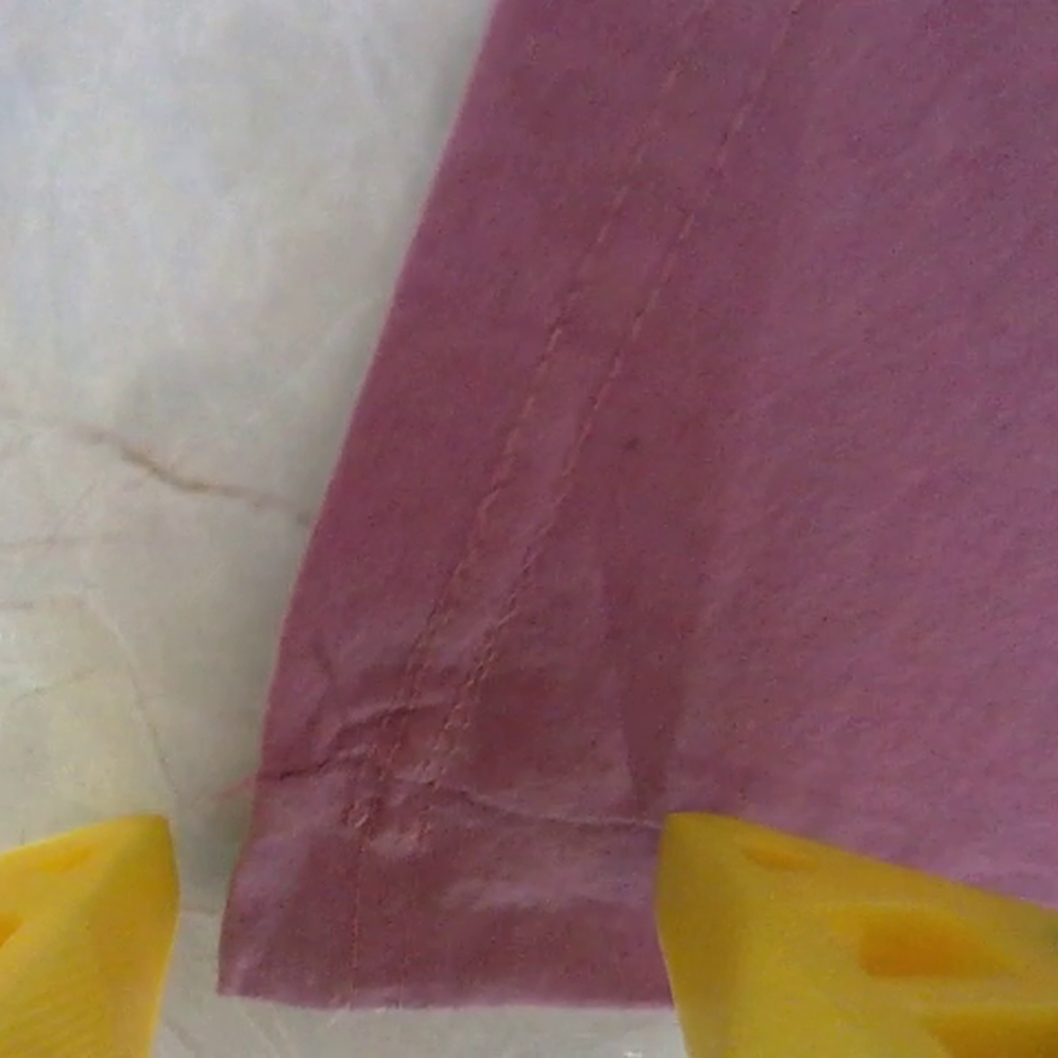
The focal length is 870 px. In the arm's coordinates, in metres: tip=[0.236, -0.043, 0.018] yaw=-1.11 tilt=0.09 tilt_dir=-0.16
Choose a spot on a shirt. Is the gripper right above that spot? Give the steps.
Shirt: at (774, 441)
Where the gripper would land: (413, 836)
Offset right in the image ≈ 0.033 m
Offset up in the image ≈ 0.045 m
Image right, in the arm's axes = (cos(yaw), sin(yaw)) = (cos(-1.11), sin(-1.11)) = (0.445, -0.896)
Image up, in the arm's axes = (-sin(yaw), cos(yaw)) = (0.896, 0.445)
Move = offset right * image right + offset up * image up = 0.033 * (0.445, -0.896) + 0.045 * (0.896, 0.445) = (0.055, -0.010) m
Goal = tip + move = (0.236, -0.043) + (0.055, -0.010) = (0.291, -0.053) m
Distance to move = sqrt(0.055^2 + (-0.010)^2) = 0.056 m
Lined up (within 0.02 m)? 0.056 >= 0.02, so no
